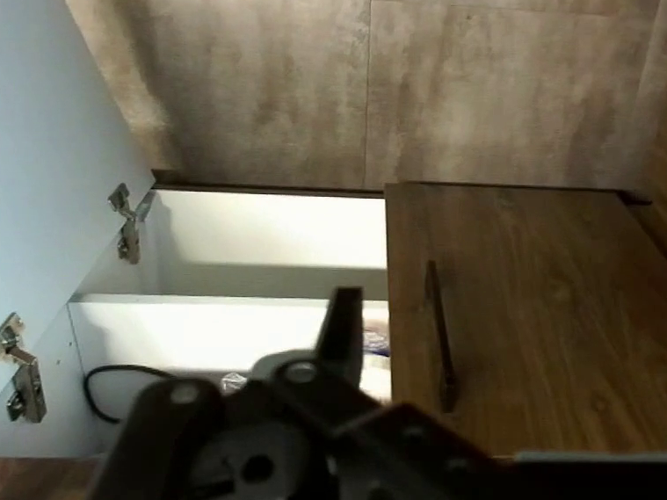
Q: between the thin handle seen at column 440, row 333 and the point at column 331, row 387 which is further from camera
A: The thin handle seen at column 440, row 333.
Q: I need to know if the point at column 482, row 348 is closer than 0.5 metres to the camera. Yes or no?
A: No.
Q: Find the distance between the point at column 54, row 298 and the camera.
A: 0.757 metres.
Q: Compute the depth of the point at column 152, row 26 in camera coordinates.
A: 1.055 metres.
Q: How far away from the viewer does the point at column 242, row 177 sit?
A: 1.168 metres.
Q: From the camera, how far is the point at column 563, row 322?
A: 0.713 metres.
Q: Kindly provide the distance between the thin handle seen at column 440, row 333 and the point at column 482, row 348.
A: 0.063 metres.
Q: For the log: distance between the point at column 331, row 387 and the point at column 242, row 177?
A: 1.078 metres.
